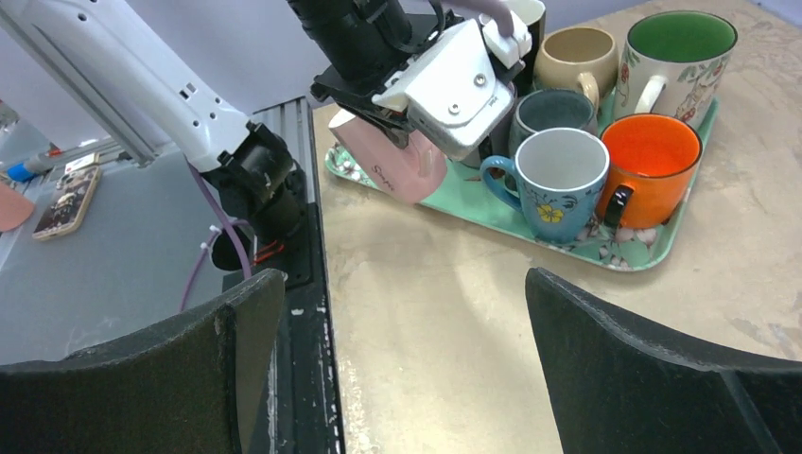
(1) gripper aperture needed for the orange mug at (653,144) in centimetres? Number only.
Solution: 7.1
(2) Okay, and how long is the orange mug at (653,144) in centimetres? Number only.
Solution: 11.4
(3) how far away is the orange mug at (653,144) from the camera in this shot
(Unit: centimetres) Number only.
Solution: 41.3
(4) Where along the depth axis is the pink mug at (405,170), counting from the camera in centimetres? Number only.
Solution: 39.5
